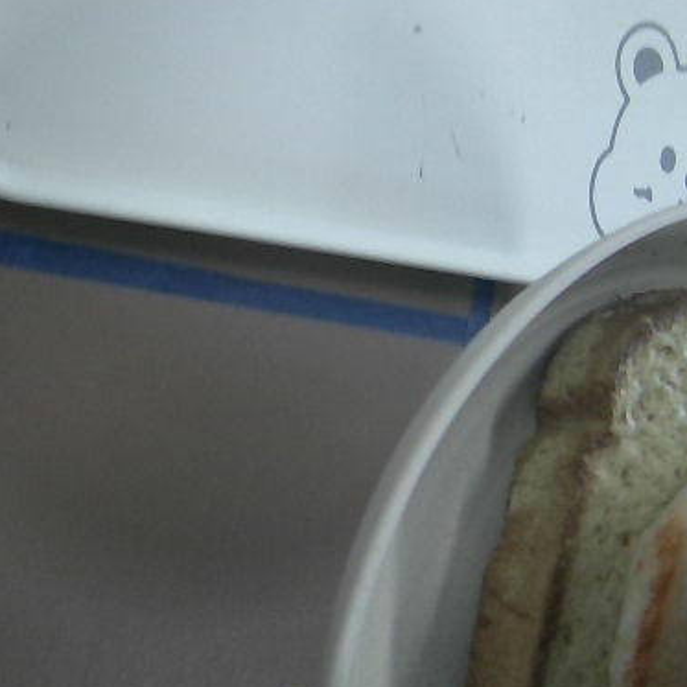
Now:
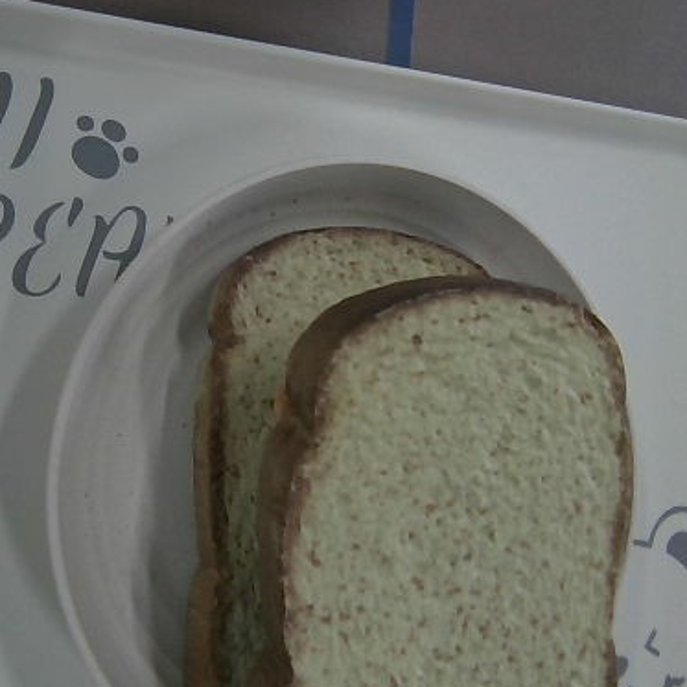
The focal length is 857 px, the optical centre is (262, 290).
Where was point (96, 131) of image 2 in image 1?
out of view
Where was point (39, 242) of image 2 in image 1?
out of view
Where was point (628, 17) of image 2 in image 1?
out of view
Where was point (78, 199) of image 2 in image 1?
out of view
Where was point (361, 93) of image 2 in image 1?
out of view
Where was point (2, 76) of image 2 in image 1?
out of view
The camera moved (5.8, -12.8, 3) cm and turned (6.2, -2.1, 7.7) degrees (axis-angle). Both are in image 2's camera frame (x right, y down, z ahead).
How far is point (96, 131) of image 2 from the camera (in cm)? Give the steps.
Same point in image 1: out of view, so can't triangulate
Estimated depth ≈ 26.2 cm
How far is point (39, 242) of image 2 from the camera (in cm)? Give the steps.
Same point in image 1: out of view, so can't triangulate
Estimated depth ≈ 25.3 cm
